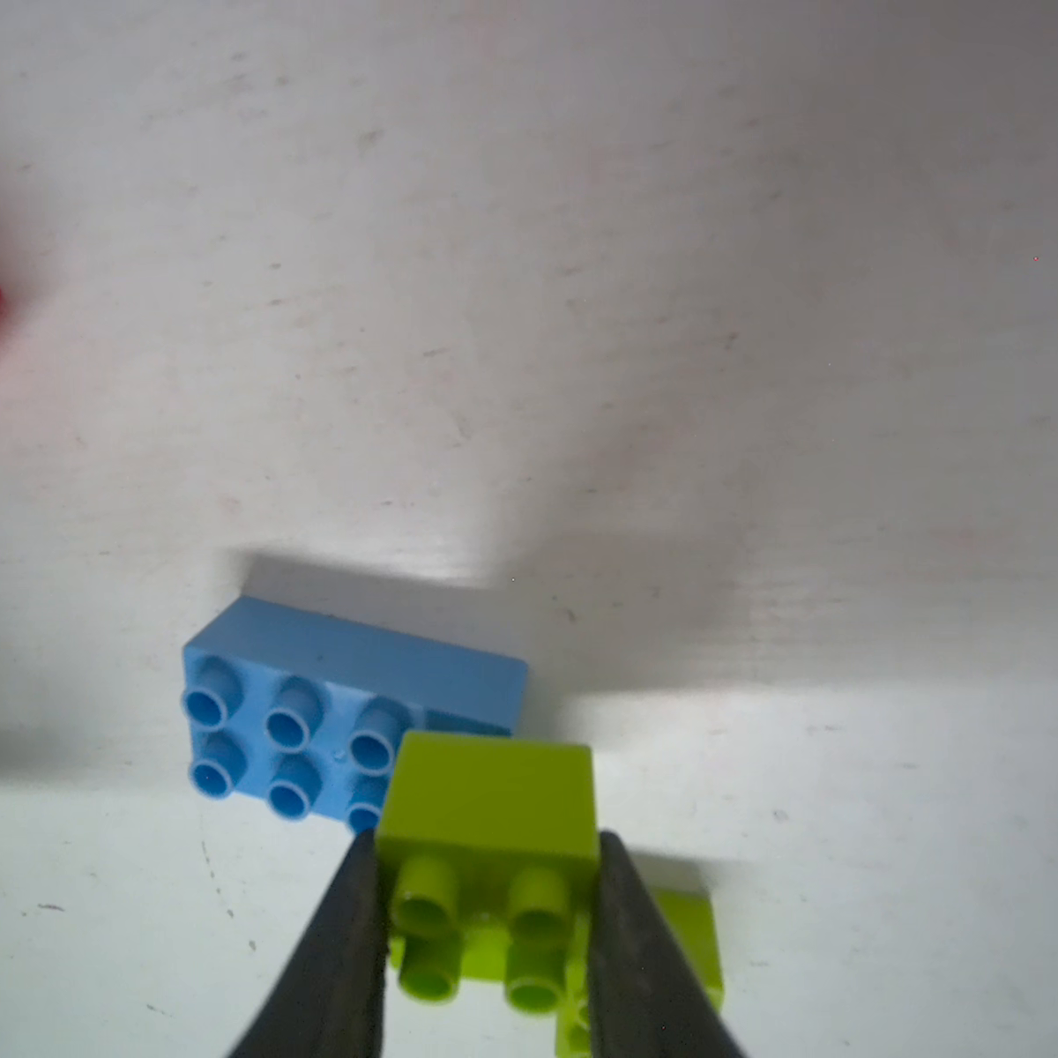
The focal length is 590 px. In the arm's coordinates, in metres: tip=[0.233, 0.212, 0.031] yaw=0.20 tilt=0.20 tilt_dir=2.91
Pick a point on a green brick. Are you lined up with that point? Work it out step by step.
Green brick: at (488, 824)
Going straight down, the gripper lands at: (481, 865)
Gap right in the picture ~ 0.002 m
Gap up in the picture ~ 0.017 m
Picture right, in the arm's axes = (cos(yaw), sin(yaw)) = (cos(0.20), sin(0.20)) = (0.980, 0.199)
Picture up, in the arm's axes = (-sin(yaw), cos(yaw)) = (-0.199, 0.980)
Move = gap right * picture right + gap up * picture up = 0.002 * (0.980, 0.199) + 0.017 * (-0.199, 0.980) = (-0.001, 0.017) m
Goal = tip + move = (0.233, 0.212) + (-0.001, 0.017) = (0.232, 0.229) m
Distance to move = sqrt((-0.001)**2 + 0.017**2) = 0.017 m
Lined up (within 0.02 m)? 0.017 < 0.02, so yes
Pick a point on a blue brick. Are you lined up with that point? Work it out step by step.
Blue brick: at (305, 689)
Going straight down, the gripper lands at: (481, 865)
Gap right in the picture ~ -0.033 m
Gap up in the picture ~ 0.019 m
Picture right, in the arm's axes = (cos(yaw), sin(yaw)) = (cos(0.20), sin(0.20)) = (0.980, 0.199)
Picture up, in the arm's axes = (-sin(yaw), cos(yaw)) = (-0.199, 0.980)
Move = gap right * picture right + gap up * picture up = -0.033 * (0.980, 0.199) + 0.019 * (-0.199, 0.980) = (-0.036, 0.012) m
Goal = tip + move = (0.233, 0.212) + (-0.036, 0.012) = (0.197, 0.224) m
Distance to move = sqrt((-0.036)**2 + 0.012**2) = 0.038 m
Lined up (within 0.02 m)? 0.038 >= 0.02, so no
